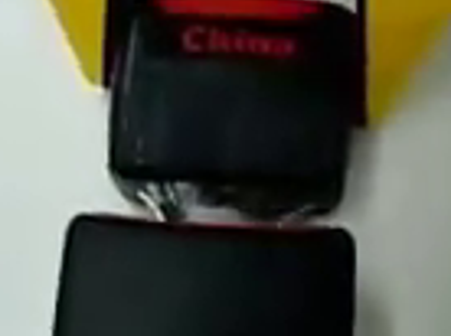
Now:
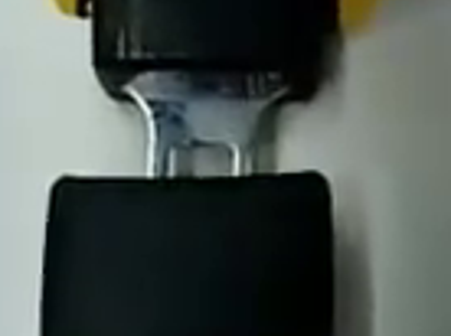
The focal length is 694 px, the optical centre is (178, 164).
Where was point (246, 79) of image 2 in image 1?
moved
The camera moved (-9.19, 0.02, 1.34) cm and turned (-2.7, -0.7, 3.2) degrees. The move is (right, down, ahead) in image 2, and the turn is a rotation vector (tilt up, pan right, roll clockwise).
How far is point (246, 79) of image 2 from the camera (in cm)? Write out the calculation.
Match in image 1: it moved, so can't triangulate
Estimated depth ~ 13.9 cm
